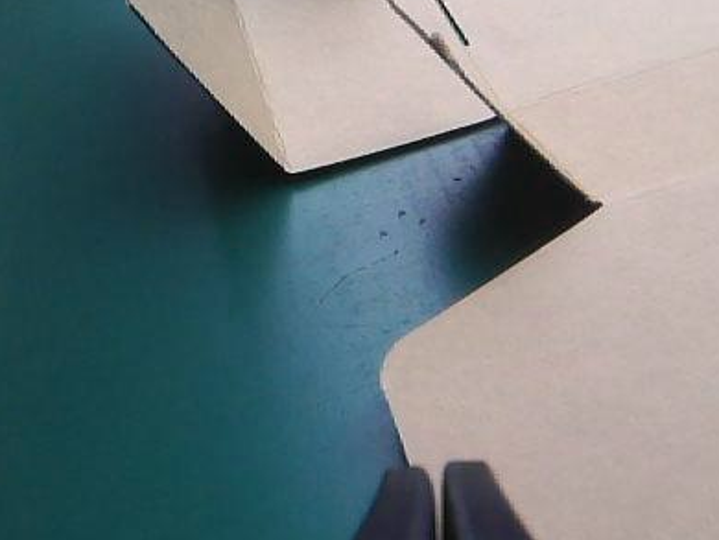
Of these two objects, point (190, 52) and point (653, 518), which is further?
point (190, 52)

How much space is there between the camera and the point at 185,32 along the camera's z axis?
15.54 inches

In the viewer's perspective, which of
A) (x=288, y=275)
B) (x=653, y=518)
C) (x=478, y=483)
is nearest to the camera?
(x=478, y=483)

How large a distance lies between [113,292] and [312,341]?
0.090 metres

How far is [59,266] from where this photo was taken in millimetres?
391

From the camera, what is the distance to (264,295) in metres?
0.359

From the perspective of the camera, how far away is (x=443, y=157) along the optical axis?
0.400 m

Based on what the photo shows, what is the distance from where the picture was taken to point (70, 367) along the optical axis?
0.350m

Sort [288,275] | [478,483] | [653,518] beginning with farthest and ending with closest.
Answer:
[288,275] > [653,518] > [478,483]

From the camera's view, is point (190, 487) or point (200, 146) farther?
point (200, 146)

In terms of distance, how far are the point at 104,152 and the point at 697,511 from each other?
0.309 m

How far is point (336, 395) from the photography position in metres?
0.320

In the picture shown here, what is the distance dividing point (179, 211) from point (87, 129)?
0.086 metres

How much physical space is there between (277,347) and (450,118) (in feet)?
0.476

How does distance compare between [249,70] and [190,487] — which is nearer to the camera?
[190,487]

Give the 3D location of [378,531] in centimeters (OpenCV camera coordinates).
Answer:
(0.2, 2.8, 9.6)

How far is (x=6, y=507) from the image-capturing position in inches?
12.26

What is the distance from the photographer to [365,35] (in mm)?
477

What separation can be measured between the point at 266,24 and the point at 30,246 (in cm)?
18.0

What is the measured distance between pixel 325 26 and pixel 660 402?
0.936 ft

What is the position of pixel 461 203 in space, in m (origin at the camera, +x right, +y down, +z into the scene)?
(0.043, -0.028, 0.377)

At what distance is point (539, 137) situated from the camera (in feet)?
1.309

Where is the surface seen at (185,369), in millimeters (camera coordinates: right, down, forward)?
(-64, 37, 340)
